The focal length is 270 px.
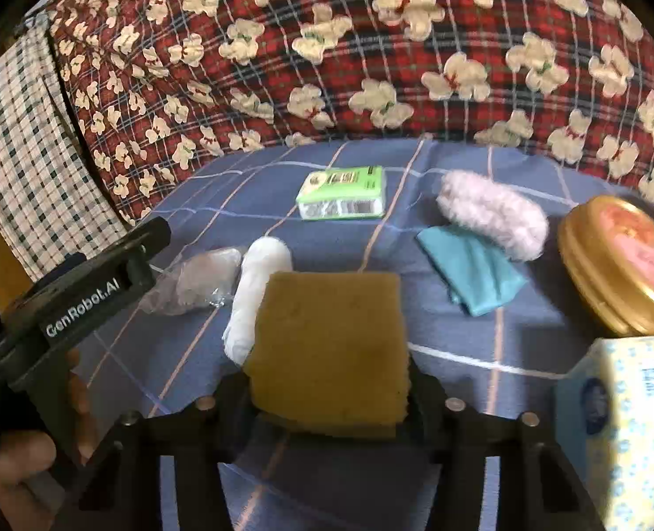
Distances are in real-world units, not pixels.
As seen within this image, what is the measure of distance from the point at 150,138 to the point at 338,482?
68.8cm

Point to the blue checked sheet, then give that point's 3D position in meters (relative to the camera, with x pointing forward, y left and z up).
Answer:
(347, 251), at (0.188, -0.014, 0.010)

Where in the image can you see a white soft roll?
(255, 295)

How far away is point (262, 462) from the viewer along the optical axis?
0.10 meters

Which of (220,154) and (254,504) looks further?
(220,154)

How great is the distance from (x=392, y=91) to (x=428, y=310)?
0.26 m

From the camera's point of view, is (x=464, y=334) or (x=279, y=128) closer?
(x=464, y=334)

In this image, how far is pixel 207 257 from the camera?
19.6 centimetres

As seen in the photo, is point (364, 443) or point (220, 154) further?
point (220, 154)

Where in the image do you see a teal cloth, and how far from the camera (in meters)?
(471, 269), 0.137 meters

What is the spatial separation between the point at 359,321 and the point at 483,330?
0.08 m

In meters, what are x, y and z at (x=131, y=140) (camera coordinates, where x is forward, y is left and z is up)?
(0.486, 0.479, 0.318)

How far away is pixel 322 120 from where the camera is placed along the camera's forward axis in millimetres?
334

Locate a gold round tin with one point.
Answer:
(620, 264)

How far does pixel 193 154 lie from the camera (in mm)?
493

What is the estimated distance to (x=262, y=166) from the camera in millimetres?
337

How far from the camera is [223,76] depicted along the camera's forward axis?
30.3 cm

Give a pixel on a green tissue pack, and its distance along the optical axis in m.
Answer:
[343,194], 0.203 m

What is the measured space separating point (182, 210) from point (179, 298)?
7.20 inches

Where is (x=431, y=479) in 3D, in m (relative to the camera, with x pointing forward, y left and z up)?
(0.081, -0.045, -0.090)

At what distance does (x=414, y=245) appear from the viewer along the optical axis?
0.18 m

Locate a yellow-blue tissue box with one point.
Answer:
(625, 427)

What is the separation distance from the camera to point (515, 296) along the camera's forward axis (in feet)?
0.44
